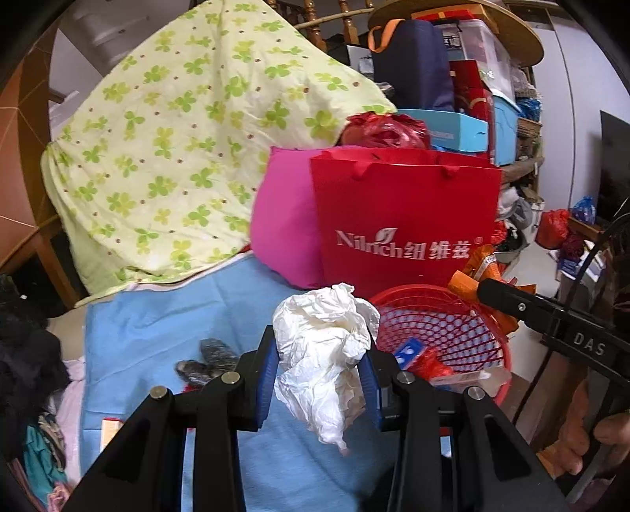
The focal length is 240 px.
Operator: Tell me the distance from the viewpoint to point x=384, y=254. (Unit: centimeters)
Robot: 42.2 cm.
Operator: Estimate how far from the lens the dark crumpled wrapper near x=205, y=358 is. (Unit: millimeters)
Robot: 393 mm, roughly.
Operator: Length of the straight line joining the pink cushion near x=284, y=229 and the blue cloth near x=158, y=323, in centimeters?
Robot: Looks like 45.7 cm.
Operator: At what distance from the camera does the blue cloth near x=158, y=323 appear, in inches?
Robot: Depth: 22.9 in.
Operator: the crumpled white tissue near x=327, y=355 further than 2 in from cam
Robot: Yes
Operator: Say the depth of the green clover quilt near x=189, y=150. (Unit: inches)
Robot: I'd say 32.8 in.
